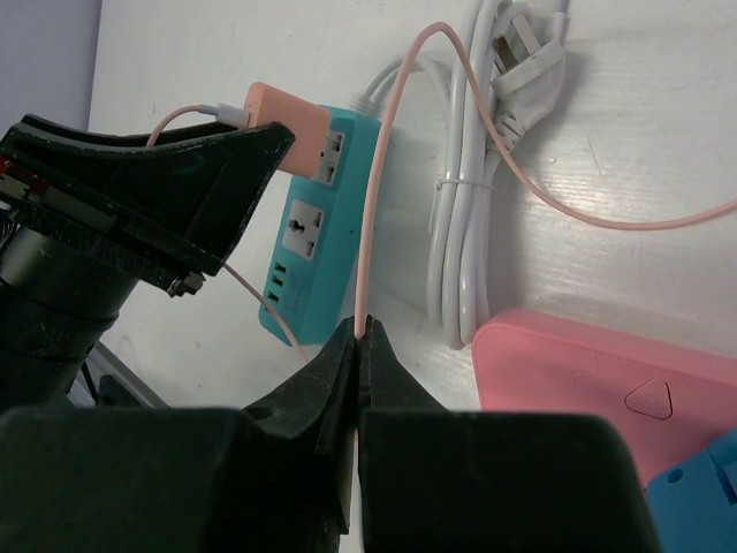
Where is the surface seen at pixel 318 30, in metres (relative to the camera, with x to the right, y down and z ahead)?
(-0.045, -0.185, 0.340)

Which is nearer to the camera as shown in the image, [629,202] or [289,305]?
[629,202]

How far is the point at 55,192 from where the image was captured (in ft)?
0.623

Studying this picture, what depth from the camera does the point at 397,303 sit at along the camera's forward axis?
11.22 inches

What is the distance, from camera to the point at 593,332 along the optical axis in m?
0.182

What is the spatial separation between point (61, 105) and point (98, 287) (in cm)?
59.5

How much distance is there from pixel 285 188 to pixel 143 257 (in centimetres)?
16.7

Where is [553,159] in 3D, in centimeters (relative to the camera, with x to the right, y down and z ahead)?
(8.8, -5.7, 22.5)

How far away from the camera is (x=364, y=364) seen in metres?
0.102

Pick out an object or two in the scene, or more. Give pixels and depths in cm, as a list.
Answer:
- strip [317,220]: 29.2 cm
- plug [282,110]: 24.5 cm

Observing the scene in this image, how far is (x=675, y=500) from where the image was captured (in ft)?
0.463

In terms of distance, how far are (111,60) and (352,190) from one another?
1.764ft

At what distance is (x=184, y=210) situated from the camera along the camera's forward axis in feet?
0.728

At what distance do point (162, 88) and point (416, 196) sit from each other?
38.5 cm

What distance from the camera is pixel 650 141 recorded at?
0.197 m

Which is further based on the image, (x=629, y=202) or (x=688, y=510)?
(x=629, y=202)

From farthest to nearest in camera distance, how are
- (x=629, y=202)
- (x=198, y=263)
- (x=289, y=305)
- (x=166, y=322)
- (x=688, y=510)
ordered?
1. (x=166, y=322)
2. (x=289, y=305)
3. (x=198, y=263)
4. (x=629, y=202)
5. (x=688, y=510)

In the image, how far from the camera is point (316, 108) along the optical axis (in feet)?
0.833
